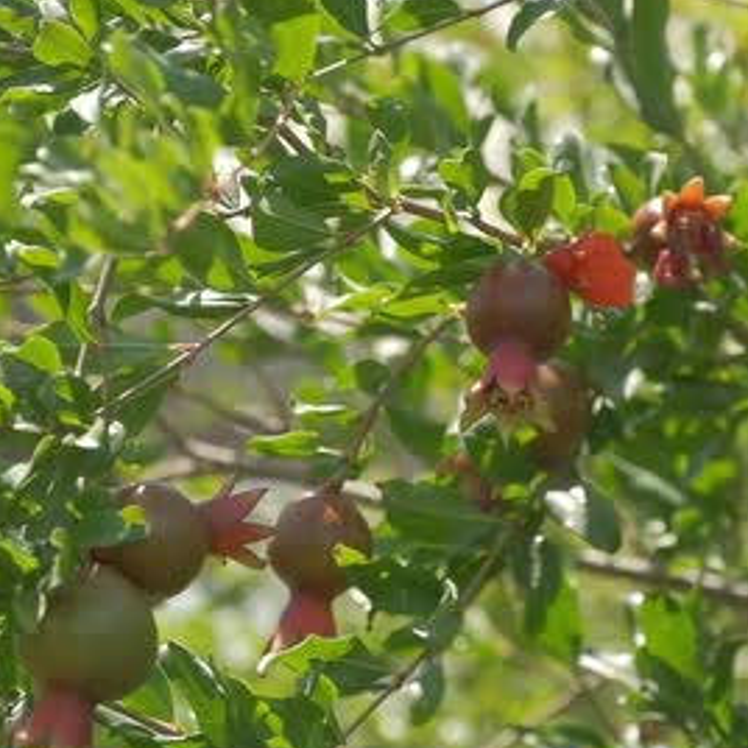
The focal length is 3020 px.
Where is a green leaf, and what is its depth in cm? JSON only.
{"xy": [548, 598], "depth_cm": 100.6}
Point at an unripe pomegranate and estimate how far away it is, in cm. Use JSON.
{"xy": [85, 665], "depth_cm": 85.2}
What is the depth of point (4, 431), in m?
0.877
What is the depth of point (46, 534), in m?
0.855
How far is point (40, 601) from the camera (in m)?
0.854
